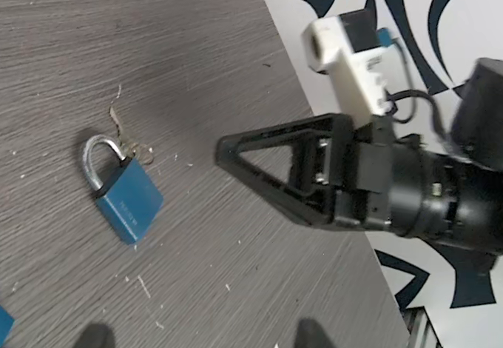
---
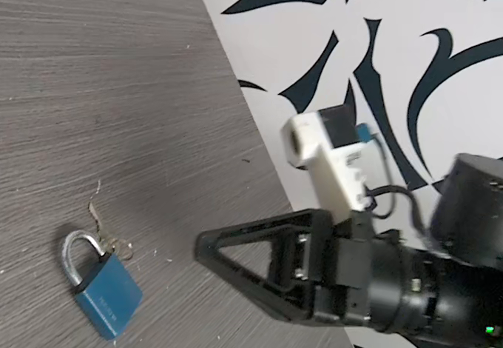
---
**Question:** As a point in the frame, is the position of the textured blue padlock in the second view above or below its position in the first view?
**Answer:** below

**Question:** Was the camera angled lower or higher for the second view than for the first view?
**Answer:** higher

